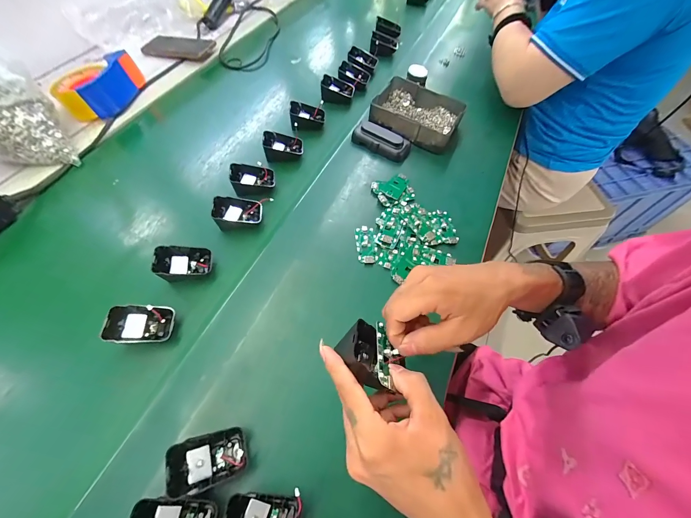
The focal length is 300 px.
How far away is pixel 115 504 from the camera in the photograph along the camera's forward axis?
0.293m

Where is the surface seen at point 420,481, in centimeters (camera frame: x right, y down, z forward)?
(4.9, 14.6, 19.4)

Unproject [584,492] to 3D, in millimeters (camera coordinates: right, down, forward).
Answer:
(200, 195, 247)

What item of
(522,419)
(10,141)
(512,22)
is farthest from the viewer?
(512,22)

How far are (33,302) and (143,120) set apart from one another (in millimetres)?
420

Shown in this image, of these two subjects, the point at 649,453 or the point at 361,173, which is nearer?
the point at 649,453

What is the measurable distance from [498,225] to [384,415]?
2.511 ft

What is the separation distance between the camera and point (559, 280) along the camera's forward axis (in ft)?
0.979

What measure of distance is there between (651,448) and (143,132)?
2.966 feet

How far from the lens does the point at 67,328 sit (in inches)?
21.86

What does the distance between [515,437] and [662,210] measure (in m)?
1.409

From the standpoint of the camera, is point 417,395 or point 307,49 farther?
point 307,49

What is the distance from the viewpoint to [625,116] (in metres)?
0.598

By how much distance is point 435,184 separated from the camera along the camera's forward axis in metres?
0.514

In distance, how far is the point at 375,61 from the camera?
696 millimetres

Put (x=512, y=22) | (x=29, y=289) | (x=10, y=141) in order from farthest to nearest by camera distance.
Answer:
(x=512, y=22), (x=29, y=289), (x=10, y=141)

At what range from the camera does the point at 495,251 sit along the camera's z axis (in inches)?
35.31

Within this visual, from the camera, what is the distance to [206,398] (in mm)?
331

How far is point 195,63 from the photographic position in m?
0.706

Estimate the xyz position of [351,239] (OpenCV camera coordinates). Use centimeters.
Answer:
(1.0, -2.9, 45.0)

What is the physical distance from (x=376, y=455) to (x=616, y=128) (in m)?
0.800

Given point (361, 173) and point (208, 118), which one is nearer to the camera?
point (361, 173)

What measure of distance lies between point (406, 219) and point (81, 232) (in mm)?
613
